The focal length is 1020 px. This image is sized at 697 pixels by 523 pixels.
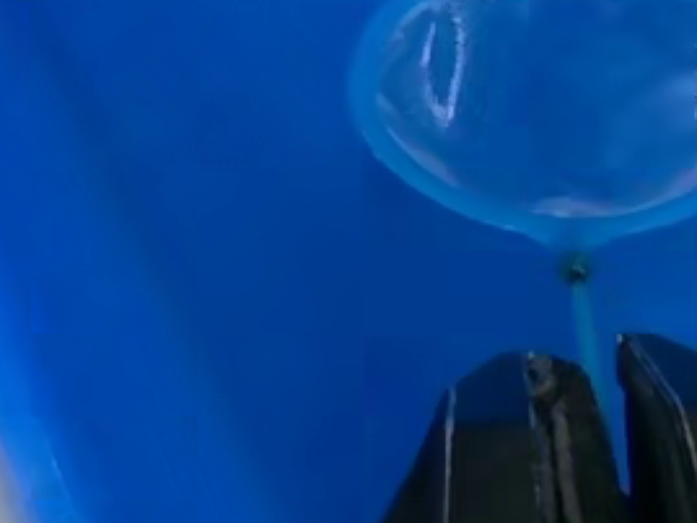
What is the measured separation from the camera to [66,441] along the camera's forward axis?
126mm

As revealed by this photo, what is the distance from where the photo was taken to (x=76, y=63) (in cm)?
21.3

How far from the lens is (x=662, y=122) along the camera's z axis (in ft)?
0.550

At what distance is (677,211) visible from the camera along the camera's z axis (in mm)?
159

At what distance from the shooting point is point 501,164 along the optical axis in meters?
0.166

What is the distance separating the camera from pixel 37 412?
0.125 metres

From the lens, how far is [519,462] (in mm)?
68

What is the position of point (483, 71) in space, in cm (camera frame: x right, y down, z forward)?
(2.4, -3.4, 17.9)

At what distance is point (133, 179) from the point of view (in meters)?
0.191

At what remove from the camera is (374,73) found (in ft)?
0.595
